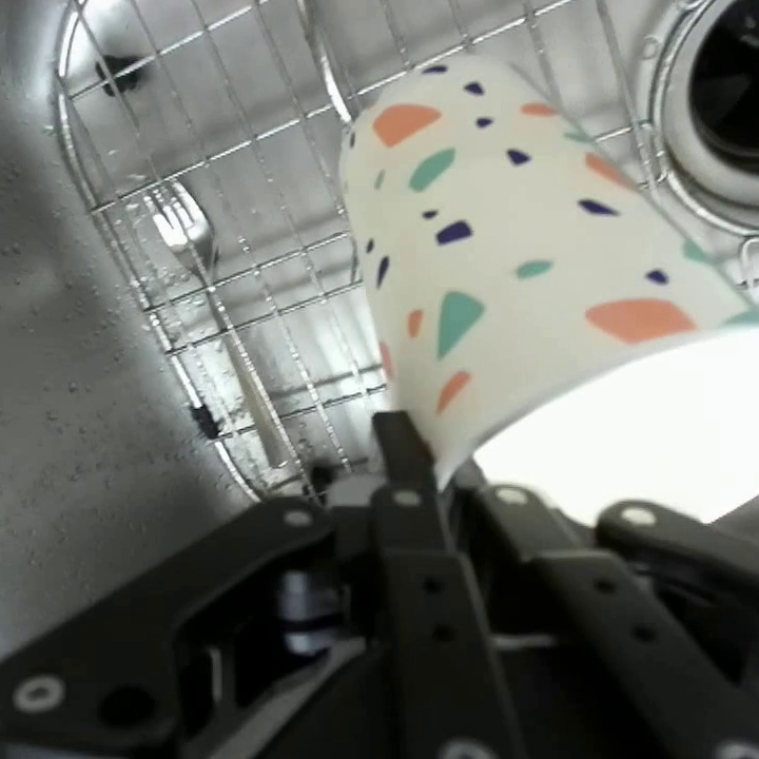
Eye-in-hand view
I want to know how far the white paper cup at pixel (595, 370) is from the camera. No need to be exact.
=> 0.12 m
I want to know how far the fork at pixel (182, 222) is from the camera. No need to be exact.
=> 0.42 m
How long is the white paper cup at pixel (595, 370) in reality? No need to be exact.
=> 0.13 m
